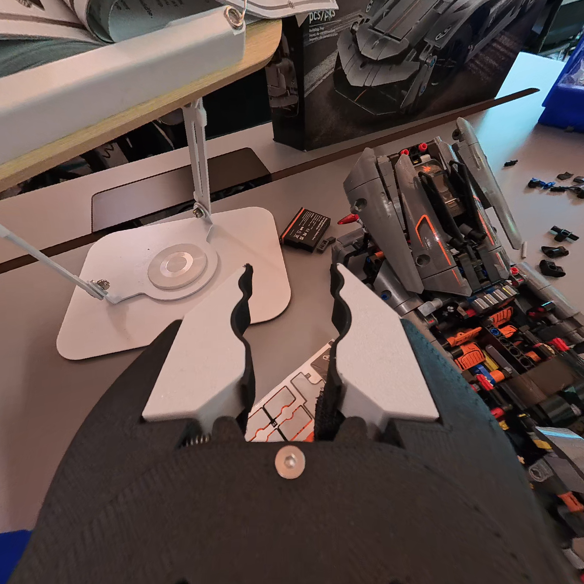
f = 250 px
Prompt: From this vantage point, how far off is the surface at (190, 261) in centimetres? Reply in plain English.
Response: I'd say 26.6 cm.

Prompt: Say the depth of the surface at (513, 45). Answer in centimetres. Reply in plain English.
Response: Approximately 38.3 cm.

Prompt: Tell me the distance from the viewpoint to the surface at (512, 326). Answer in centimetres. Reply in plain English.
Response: Approximately 19.1 cm.

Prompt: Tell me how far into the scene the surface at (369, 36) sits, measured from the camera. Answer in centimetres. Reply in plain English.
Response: 30.5 cm or so.

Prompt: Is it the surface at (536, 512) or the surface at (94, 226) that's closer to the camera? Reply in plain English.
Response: That's the surface at (536, 512).

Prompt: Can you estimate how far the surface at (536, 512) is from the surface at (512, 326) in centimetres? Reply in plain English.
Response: About 19.3 cm apart.

